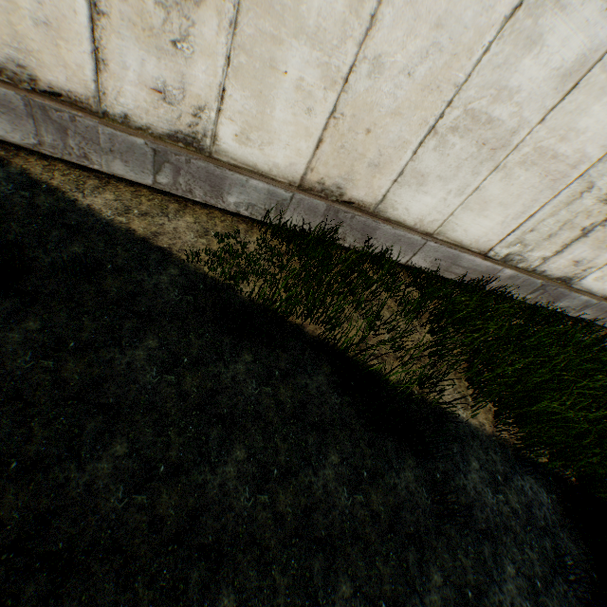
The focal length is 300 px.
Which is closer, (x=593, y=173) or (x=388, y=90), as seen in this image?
(x=388, y=90)

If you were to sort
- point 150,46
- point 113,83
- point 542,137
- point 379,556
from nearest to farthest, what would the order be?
point 379,556 < point 150,46 < point 113,83 < point 542,137

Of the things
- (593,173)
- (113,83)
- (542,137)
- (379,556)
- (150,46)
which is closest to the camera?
(379,556)

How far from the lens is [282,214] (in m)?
4.61

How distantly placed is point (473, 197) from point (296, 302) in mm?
3105

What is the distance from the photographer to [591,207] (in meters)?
4.76

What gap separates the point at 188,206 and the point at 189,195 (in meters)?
0.21

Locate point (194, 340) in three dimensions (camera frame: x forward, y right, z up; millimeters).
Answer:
(3320, -1188, -399)

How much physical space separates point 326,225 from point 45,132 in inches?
146

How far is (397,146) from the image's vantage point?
153 inches

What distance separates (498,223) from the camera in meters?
4.95

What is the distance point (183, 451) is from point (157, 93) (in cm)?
371

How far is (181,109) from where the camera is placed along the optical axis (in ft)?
11.4

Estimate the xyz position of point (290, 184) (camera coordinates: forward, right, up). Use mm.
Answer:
(4262, -180, 1671)

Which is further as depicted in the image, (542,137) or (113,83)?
(542,137)

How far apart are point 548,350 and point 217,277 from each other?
232 inches

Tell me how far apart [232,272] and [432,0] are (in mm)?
3457

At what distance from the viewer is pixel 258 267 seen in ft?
13.9

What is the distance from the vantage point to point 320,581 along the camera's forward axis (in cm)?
254

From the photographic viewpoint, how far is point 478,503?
11.6ft

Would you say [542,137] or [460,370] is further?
[460,370]

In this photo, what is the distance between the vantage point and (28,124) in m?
3.50

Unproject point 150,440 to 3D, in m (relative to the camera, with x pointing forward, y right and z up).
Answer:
(2.63, -1.33, -1.19)
